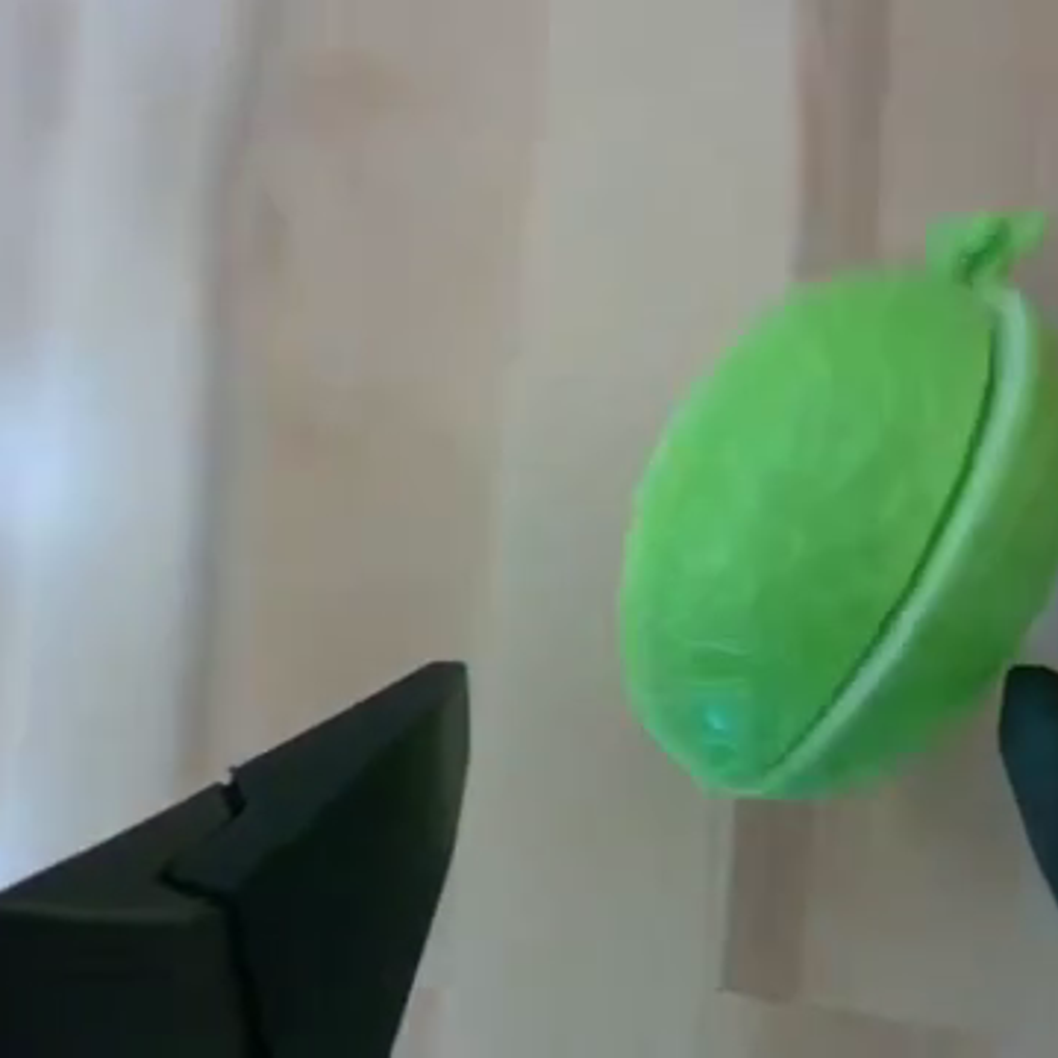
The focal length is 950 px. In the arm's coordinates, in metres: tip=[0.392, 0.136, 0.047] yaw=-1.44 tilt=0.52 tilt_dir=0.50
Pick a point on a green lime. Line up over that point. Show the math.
Green lime: at (859, 548)
Spot straight below the gripper: (739, 705)
Gap right in the picture ≈ 0.013 m
Gap up in the picture ≈ 0.016 m
Picture right, in the arm's axes = (cos(yaw), sin(yaw)) = (cos(-1.44), sin(-1.44)) = (0.130, -0.991)
Picture up, in the arm's axes = (-sin(yaw), cos(yaw)) = (0.991, 0.130)
Move = gap right · picture right + gap up · picture up = 0.013 · (0.130, -0.991) + 0.016 · (0.991, 0.130) = (0.018, -0.011) m
Target = tip + move = (0.392, 0.136) + (0.018, -0.011) = (0.410, 0.125) m
Distance to move = √(0.018² + (-0.011)²) = 0.021 m
Lined up before the move (within 0.02 m)? 0.021 ≥ 0.02, so no
